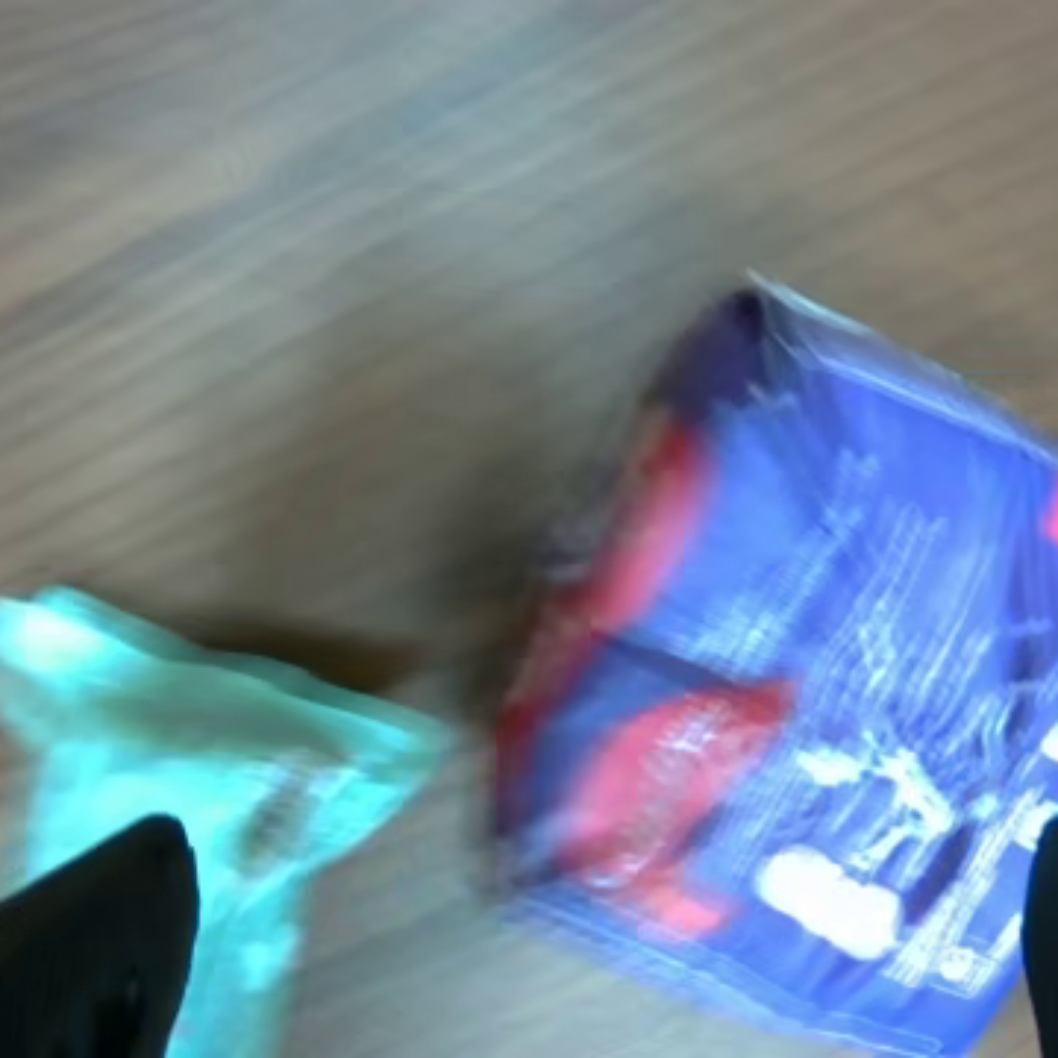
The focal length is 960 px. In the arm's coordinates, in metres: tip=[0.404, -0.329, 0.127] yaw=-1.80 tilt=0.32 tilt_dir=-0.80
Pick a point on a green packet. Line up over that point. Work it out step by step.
Green packet: pixel (189, 733)
Where the gripper would land: (492, 571)
Error right in the picture ≈ -0.062 m
Error up in the picture ≈ -0.025 m
Picture right, in the arm's axes = (cos(yaw), sin(yaw)) = (cos(-1.80), sin(-1.80)) = (-0.227, -0.974)
Picture up, in the arm's axes = (-sin(yaw), cos(yaw)) = (0.974, -0.227)
Move = error right * picture right + error up * picture up = -0.062 * (-0.227, -0.974) + (-0.025) * (0.974, -0.227) = (-0.010, 0.066) m
Goal = tip + move = (0.404, -0.329) + (-0.010, 0.066) = (0.394, -0.263) m
Distance to move = sqrt((-0.010)^2 + 0.066^2) = 0.067 m
Lined up already (within 0.02 m)? 0.067 >= 0.02, so no
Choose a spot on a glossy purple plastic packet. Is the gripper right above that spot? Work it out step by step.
Glossy purple plastic packet: pixel (874, 636)
Where the gripper would land: (492, 571)
Error right in the picture ≈ 0.068 m
Error up in the picture ≈ -0.001 m
Picture right, in the arm's axes = (cos(yaw), sin(yaw)) = (cos(-1.80), sin(-1.80)) = (-0.227, -0.974)
Picture up, in the arm's axes = (-sin(yaw), cos(yaw)) = (0.974, -0.227)
Move = error right * picture right + error up * picture up = 0.068 * (-0.227, -0.974) + (-0.001) * (0.974, -0.227) = (-0.016, -0.066) m
Goal = tip + move = (0.404, -0.329) + (-0.016, -0.066) = (0.388, -0.395) m
Distance to move = sqrt((-0.016)^2 + (-0.066)^2) = 0.068 m
Lined up (within 0.02 m)? 0.068 >= 0.02, so no
